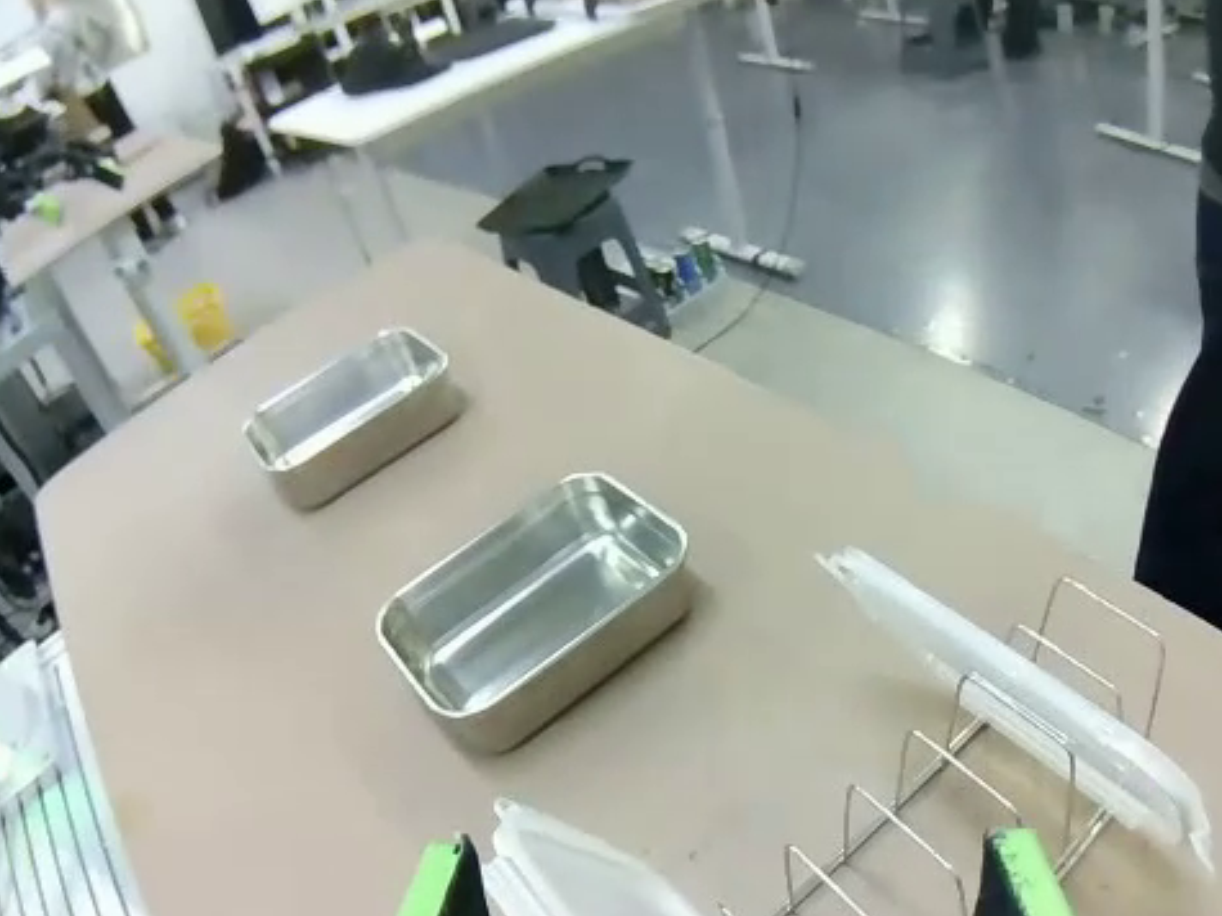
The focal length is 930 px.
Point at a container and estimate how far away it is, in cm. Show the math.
Position in the image: (567, 590)
Edges: (420, 695), (667, 518)
Apparent size = √((667 − 420)² + (695 − 518)²) = 304 px
Actual size ≈ 19.5 cm
Distance from the camera = focal length × actual size ÷ apparent size = 930 × 19.5 ÷ 304 = 59.7 cm
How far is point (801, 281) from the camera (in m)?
2.582
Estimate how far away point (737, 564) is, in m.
0.612
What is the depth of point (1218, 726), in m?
0.447
